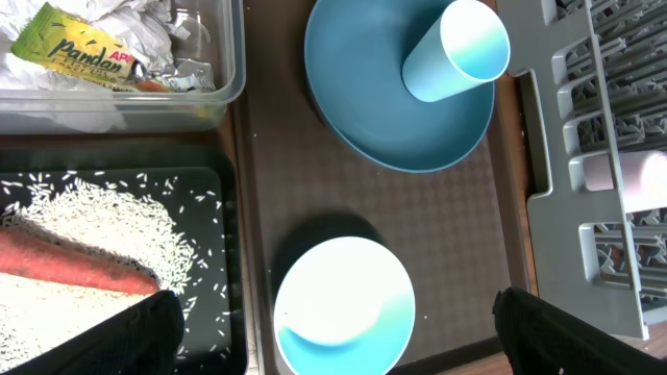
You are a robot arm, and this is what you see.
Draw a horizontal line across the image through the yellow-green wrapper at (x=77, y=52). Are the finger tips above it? No
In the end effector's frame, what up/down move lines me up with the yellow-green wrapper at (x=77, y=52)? 5.3 centimeters up
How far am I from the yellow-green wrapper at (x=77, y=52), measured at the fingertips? Around 27.7 centimeters
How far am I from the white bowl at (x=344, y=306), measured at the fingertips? Around 22.8 centimeters
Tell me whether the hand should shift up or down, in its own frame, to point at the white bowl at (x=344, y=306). Down
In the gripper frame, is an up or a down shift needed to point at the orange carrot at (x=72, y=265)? Down
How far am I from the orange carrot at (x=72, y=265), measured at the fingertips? Around 22.8 centimeters
